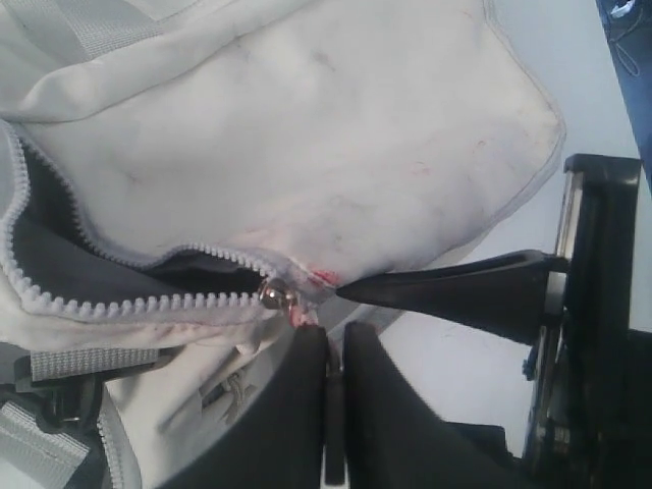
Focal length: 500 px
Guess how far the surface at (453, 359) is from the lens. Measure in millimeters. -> The surface at (453, 359) sits about 486 mm away.
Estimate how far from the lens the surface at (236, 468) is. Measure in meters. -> The depth is 0.064 m.
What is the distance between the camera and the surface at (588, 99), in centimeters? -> About 69.0 cm from the camera.
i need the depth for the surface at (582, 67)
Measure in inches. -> Somewhere near 27.4 in.
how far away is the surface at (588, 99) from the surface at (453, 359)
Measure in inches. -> I get 17.0 in.
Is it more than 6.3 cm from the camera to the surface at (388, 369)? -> yes
